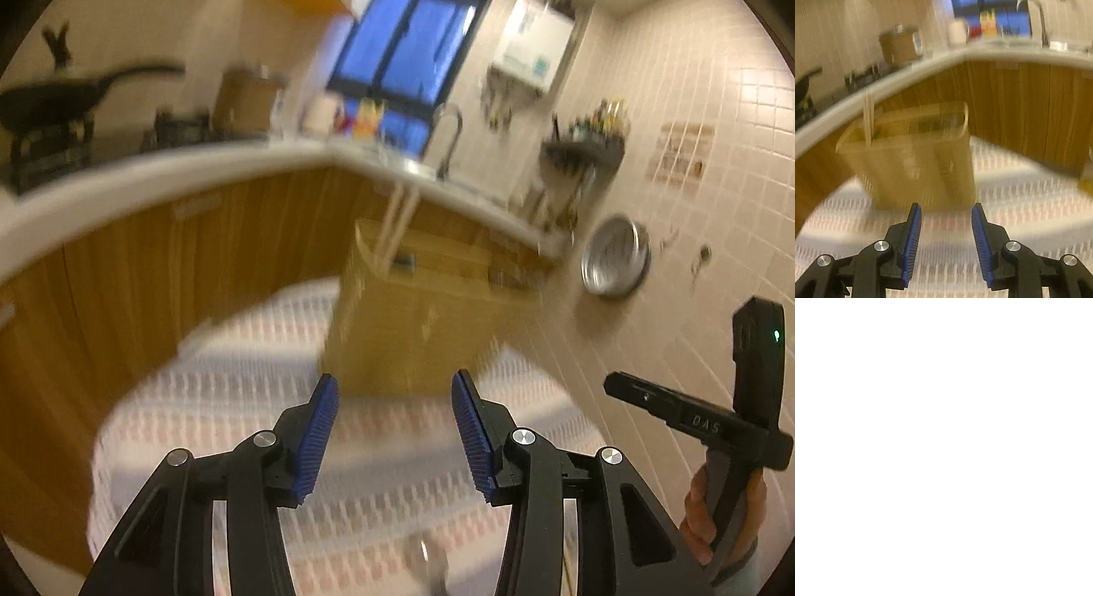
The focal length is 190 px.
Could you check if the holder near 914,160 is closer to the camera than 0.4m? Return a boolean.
true
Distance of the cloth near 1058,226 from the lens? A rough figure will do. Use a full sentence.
The cloth near 1058,226 has a depth from the camera of 0.23m.
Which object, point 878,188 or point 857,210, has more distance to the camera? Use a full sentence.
From the camera's viewpoint, the farther of point 878,188 and point 857,210 is point 857,210.
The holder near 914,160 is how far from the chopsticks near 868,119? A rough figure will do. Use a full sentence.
The real-world distance between the chopsticks near 868,119 and the holder near 914,160 is approximately 0.11m.
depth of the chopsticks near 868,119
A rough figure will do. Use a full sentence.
In camera coordinates, the chopsticks near 868,119 has a depth of 0.28m.
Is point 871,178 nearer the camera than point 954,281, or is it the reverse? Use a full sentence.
Between point 871,178 and point 954,281, the one closer to the camera is point 954,281.
